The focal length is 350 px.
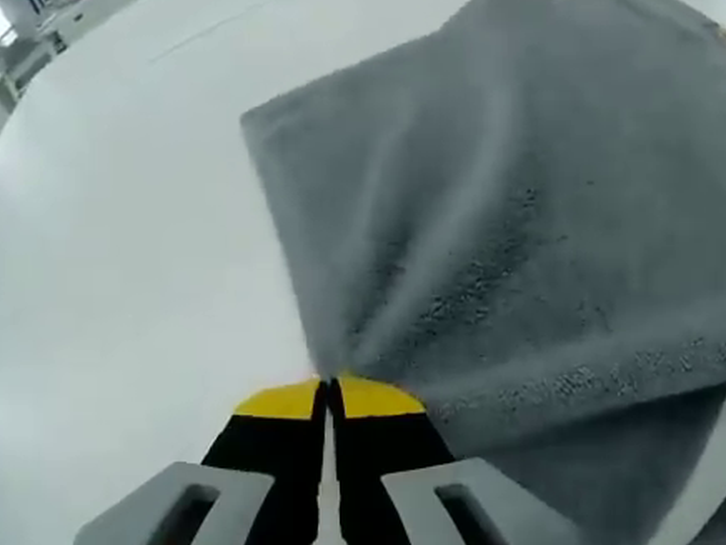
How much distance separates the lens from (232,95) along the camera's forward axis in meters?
0.223

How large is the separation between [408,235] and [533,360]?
0.237 ft

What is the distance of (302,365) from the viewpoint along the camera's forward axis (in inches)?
5.33

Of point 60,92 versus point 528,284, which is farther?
point 60,92

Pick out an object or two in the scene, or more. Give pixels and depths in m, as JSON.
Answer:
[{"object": "white counter", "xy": [124, 225], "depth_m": 0.185}, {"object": "grey towel", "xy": [556, 209], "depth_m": 0.134}]

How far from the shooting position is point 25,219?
8.66 inches

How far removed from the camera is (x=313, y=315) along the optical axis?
0.143 metres

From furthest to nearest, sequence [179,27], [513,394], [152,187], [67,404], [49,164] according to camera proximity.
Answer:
[179,27] → [49,164] → [152,187] → [67,404] → [513,394]

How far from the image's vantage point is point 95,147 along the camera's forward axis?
0.239 m

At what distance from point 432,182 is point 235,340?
111 millimetres

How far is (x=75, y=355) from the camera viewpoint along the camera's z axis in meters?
0.149

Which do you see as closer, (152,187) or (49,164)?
(152,187)

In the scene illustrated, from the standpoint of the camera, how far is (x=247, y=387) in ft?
0.437

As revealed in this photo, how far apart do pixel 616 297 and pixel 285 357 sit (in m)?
0.136

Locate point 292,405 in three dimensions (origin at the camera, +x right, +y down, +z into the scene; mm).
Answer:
(-19, 37, 92)

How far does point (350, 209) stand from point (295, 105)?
92 millimetres

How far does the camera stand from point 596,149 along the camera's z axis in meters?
0.140

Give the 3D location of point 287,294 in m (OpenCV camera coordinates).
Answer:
(-0.032, 0.010, 0.149)
